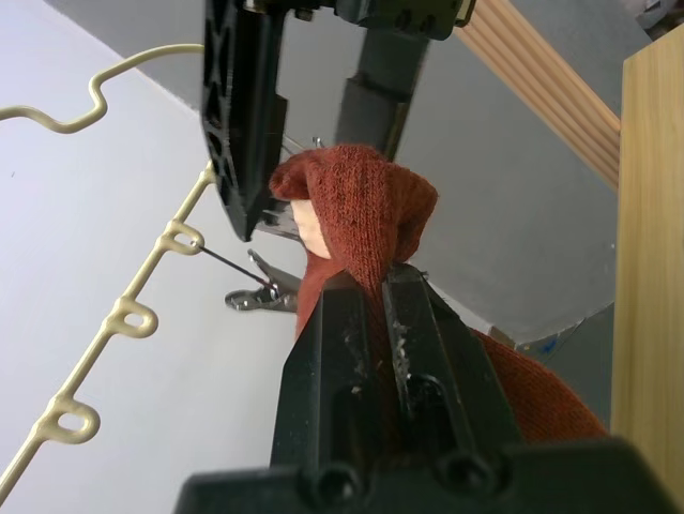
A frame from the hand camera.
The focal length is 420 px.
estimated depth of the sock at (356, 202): 9.7cm
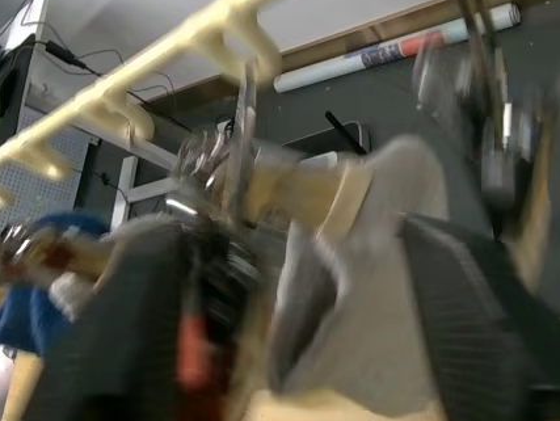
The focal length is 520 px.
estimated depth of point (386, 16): 111.1cm
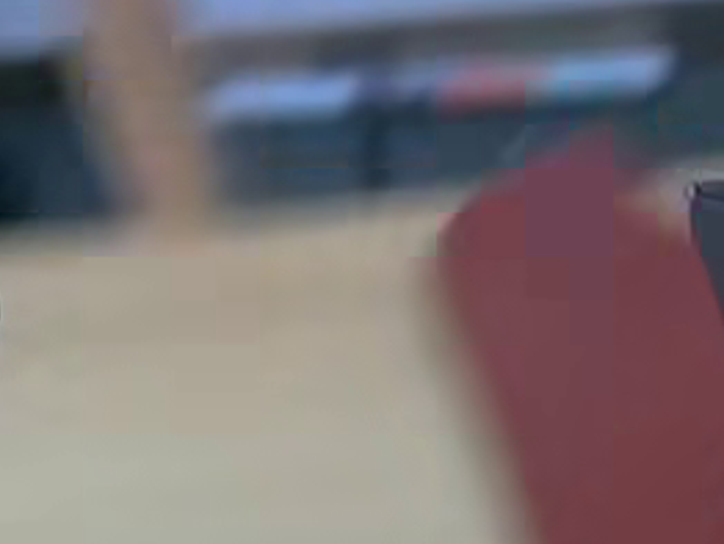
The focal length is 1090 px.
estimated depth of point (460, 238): 28.0cm
